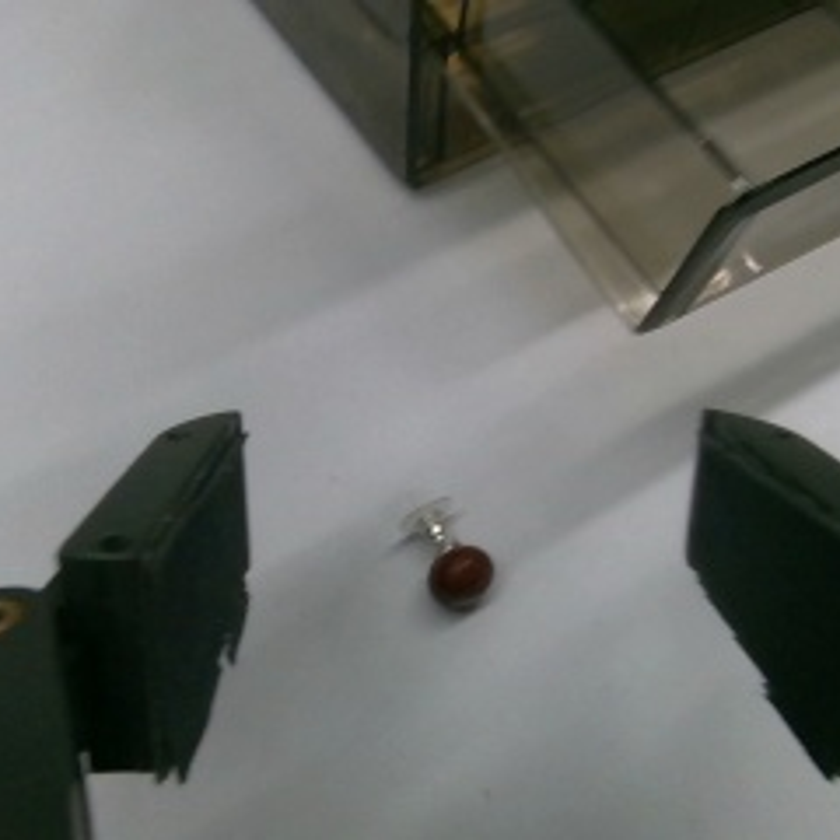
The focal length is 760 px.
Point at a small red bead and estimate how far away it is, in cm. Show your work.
Pixel: (460, 572)
Opposite edges: (438, 599), (482, 554)
Apparent size = √((482 - 438)² + (599 - 554)²) = 63 px
True size ≈ 1.1 cm
Depth = focal length × true size / apparent size = 760 × 1.1 / 63 = 13.3 cm
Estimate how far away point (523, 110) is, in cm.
12.8
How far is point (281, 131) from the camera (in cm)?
18.2
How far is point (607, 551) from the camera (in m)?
0.14
